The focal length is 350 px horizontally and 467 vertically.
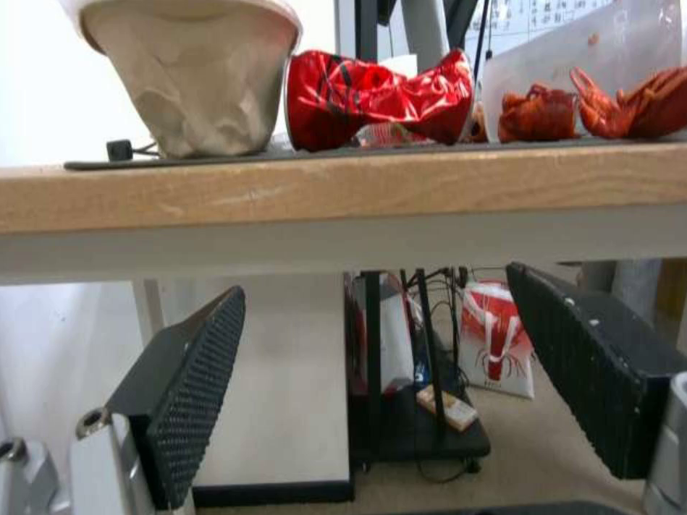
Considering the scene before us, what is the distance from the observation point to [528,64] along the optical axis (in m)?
0.287

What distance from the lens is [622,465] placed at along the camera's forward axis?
77 millimetres

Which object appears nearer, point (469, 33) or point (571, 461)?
point (571, 461)

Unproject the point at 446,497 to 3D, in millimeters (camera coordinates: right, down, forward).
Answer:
(293, 513, 996)

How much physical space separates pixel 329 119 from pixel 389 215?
9.1cm

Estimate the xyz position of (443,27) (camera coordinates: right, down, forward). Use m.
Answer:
(0.346, -0.597, 1.222)

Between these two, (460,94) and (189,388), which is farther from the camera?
(460,94)

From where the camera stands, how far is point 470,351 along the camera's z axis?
1.411 m

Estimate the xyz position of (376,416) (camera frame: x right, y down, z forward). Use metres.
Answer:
(0.102, 0.374, 1.096)

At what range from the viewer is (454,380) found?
1.332 m

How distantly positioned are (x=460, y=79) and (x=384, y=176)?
0.367ft

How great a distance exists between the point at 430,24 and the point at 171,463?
1413mm

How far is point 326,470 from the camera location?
3.264 feet

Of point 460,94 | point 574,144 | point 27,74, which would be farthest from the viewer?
point 27,74

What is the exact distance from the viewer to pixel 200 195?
17.9 cm

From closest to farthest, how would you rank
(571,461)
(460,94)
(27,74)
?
(460,94) < (27,74) < (571,461)

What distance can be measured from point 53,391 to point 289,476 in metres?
0.670

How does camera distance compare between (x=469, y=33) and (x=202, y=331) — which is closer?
(x=202, y=331)

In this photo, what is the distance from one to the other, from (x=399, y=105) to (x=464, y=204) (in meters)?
0.091

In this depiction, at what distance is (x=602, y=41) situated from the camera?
0.254m

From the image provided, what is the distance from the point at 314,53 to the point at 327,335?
707 mm

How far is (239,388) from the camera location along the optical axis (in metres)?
0.945

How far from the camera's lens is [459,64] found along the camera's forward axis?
0.248 m
